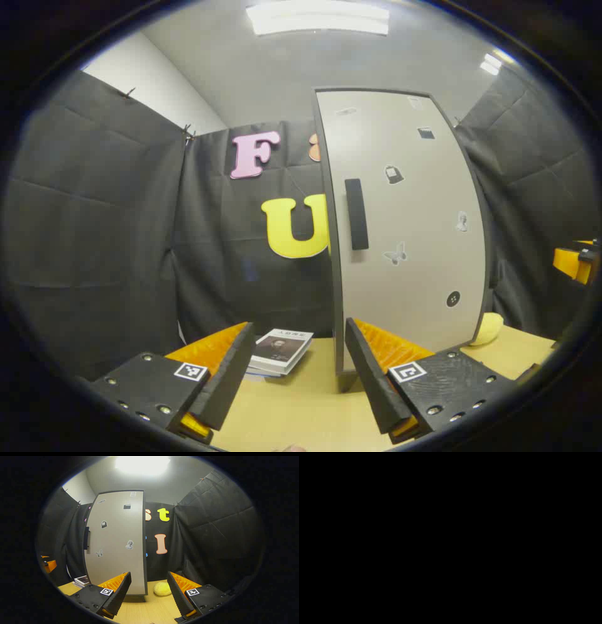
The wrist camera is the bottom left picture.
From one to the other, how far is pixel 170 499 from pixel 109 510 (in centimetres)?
118.3

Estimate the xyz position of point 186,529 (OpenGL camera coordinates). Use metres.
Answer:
(0.436, 0.173, -0.806)

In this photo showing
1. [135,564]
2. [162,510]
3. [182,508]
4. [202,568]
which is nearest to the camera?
[135,564]

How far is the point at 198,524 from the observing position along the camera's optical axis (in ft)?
1.970

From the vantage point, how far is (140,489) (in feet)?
1.359

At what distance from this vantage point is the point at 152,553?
3.104 feet

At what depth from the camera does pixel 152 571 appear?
927 millimetres

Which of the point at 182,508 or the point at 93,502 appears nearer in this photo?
the point at 93,502

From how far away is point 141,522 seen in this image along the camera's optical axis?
386mm

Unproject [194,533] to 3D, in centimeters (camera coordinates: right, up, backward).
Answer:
(45.6, 9.9, -66.5)

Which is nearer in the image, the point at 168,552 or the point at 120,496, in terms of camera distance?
the point at 120,496

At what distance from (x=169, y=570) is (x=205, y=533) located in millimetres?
715

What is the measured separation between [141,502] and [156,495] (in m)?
0.943

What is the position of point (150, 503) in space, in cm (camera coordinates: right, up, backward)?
(1.0, 69.9, -103.4)

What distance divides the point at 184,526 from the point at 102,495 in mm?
940

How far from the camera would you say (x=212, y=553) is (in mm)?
438

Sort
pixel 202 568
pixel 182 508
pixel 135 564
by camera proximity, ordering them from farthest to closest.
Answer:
pixel 182 508
pixel 202 568
pixel 135 564

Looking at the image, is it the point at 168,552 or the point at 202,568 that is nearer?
the point at 202,568

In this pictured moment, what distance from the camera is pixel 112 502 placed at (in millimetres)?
375

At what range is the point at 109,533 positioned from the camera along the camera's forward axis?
353 millimetres

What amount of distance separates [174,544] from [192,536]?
327 millimetres

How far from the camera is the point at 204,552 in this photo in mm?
541

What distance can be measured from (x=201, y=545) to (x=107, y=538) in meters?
0.746
